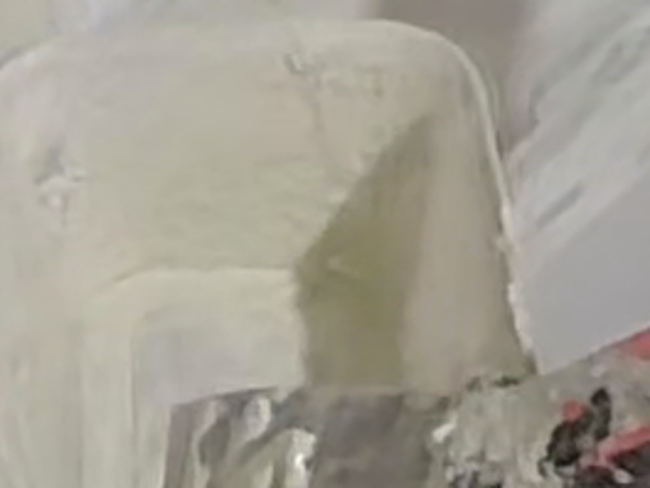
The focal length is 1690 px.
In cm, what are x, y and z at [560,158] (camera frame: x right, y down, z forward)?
(9.8, -3.5, 70.9)

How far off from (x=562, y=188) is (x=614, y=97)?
4.4cm

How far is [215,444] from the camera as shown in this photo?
1.317ft

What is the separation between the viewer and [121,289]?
447 millimetres

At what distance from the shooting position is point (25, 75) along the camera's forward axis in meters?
0.409

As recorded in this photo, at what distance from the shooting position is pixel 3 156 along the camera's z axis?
1.309 feet

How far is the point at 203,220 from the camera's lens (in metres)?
0.442

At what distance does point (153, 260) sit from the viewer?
44.9cm

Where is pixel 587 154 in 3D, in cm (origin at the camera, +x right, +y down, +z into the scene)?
(11.2, -3.8, 72.1)

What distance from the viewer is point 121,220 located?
1.442ft

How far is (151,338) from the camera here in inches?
17.38

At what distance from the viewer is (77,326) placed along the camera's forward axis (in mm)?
443

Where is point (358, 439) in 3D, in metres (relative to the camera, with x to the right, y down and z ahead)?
(0.007, 0.042, 0.365)
